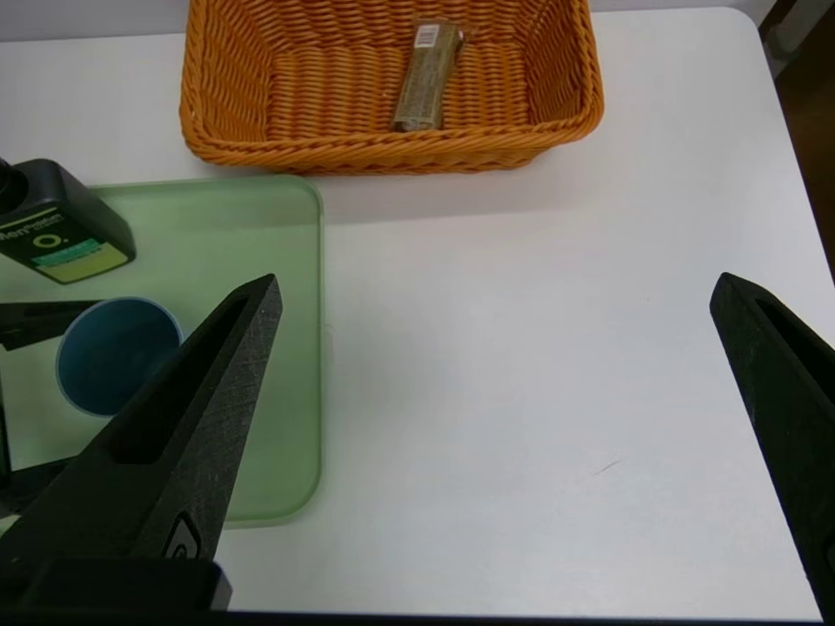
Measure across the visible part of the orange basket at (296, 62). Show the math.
True size: about 29.7 cm
Opposite edges: (182, 86), (601, 86)
Size in the image = 601 - 182 = 419 px
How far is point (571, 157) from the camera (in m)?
0.486
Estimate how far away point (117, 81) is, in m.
0.510
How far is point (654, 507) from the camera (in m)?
0.393
